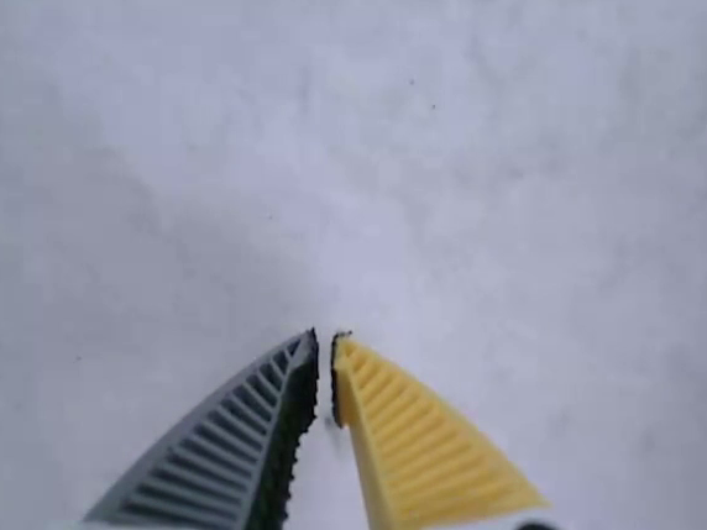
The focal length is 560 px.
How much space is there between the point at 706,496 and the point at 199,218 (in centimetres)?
15.1

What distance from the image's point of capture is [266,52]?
13.0 cm

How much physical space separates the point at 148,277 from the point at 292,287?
0.120 ft

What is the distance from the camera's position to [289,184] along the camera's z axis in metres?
0.136

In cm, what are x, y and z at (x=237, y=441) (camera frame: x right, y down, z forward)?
(-1.9, 3.0, 9.4)

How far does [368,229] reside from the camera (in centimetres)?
13.7

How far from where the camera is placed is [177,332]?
0.478 feet

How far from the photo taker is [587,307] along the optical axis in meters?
0.138

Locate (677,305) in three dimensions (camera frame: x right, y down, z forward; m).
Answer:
(0.080, 0.010, 0.136)

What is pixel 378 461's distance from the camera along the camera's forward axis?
0.313 feet

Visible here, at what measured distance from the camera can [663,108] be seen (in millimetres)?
127

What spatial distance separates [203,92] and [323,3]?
0.113 feet

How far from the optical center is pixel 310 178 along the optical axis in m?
0.135

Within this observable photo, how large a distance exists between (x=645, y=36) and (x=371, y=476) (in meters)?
0.111

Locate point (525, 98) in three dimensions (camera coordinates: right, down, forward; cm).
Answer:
(4.0, -3.8, 12.8)

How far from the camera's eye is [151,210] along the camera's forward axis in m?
0.139

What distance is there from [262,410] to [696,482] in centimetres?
12.0

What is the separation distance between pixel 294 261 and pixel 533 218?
0.059m
